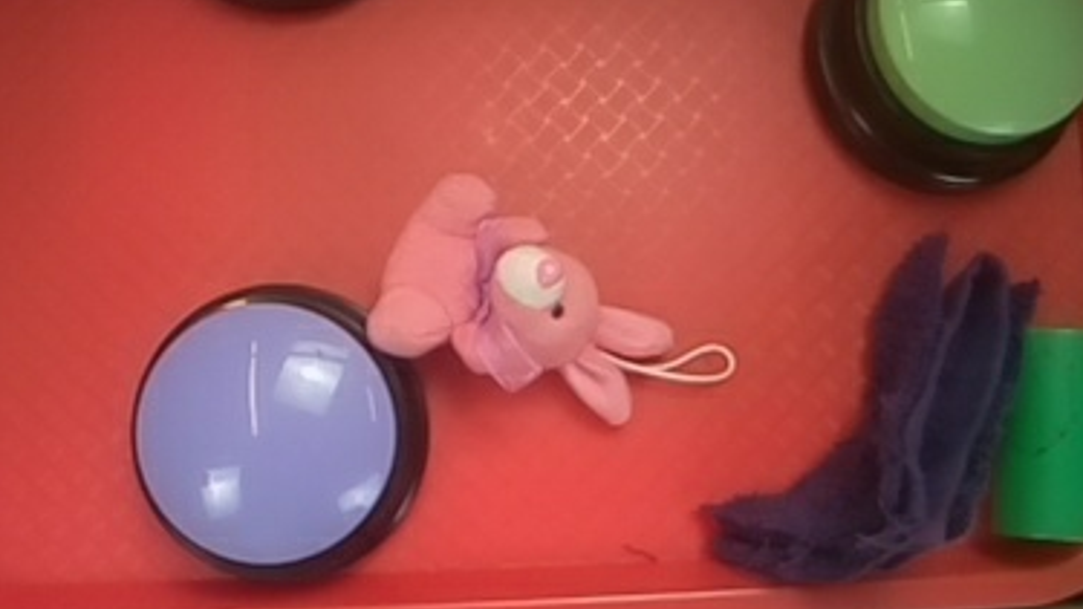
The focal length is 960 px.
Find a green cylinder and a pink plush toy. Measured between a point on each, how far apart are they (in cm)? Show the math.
Green cylinder: at (1049, 434), depth ≈ 26.6 cm
Pink plush toy: at (506, 307), depth ≈ 25.8 cm
Offset across the image ≈ 15.9 cm
Depth offset = 26.6 − 25.8 = 0.8 cm
Total distance = √(offset across the image² + depth offset²) = √(15.9² + 0.8²) = 15.9 cm
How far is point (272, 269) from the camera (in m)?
0.292
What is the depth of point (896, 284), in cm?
29.0
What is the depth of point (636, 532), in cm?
29.0
